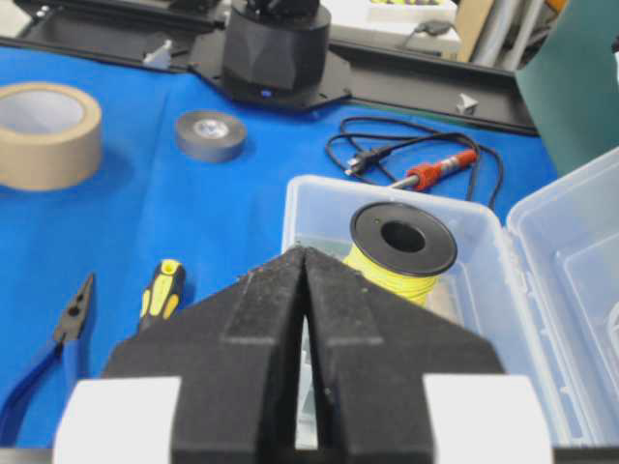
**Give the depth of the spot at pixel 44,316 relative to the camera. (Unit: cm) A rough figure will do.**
46

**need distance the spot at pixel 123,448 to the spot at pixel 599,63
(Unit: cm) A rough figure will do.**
74

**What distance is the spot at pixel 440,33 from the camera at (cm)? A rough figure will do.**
122

